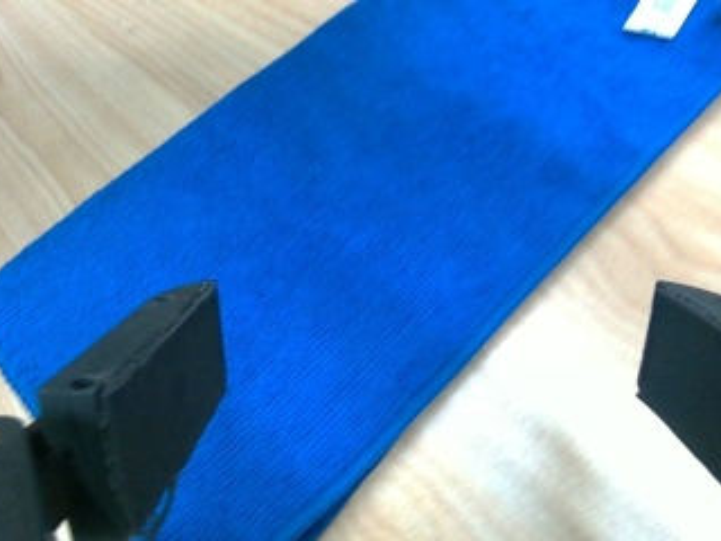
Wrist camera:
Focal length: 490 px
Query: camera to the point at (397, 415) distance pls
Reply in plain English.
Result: I'd estimate 0.144 m.
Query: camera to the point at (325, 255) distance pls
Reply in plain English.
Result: I'd estimate 0.172 m.
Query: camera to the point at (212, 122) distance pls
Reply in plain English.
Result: I'd estimate 0.215 m.
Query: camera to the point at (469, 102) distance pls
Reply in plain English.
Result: I'd estimate 0.198 m.
